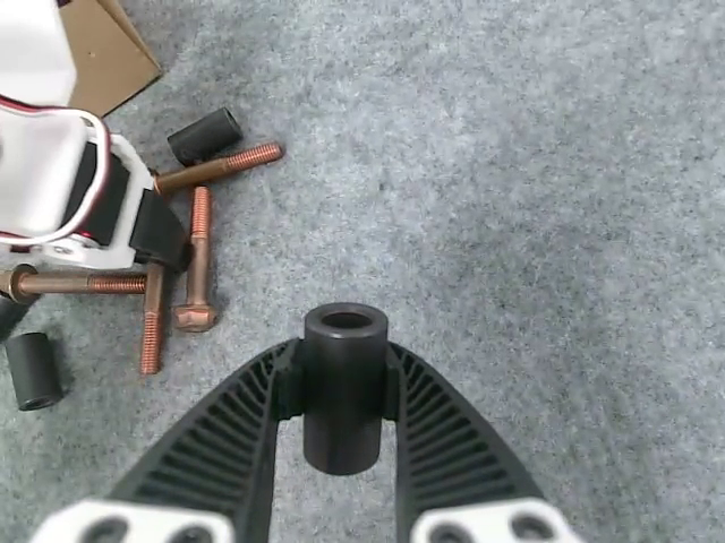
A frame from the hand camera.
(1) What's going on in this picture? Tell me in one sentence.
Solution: My two ridged black fingers are gripping a dark hollow cylinder over a speckled grey surface, while bolts, similar cylinders, part of a white device and a bit of brown cardboard sit off to the left.
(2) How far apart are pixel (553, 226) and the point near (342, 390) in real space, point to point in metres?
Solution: about 0.165 m
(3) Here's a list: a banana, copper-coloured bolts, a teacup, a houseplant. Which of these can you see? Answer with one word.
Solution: Bolts
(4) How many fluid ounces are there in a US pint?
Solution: There are 16 US fluid ounces in a US pint.
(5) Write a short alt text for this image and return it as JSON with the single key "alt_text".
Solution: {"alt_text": "A robot gripper holds a black hollow cylinder above a grey felt-like surface, with copper-coloured bolts and more black cylinders at the left."}
